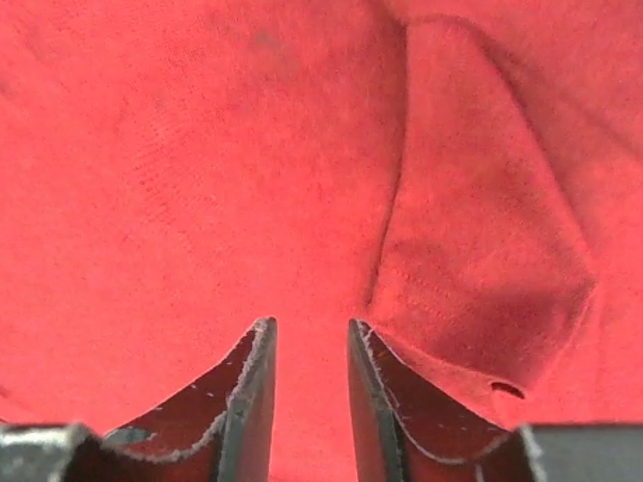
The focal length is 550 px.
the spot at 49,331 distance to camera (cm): 19.5
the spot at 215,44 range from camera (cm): 16.6
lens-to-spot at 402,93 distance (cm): 17.5
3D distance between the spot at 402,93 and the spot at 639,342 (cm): 13.9
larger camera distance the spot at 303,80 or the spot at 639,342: spot at 639,342
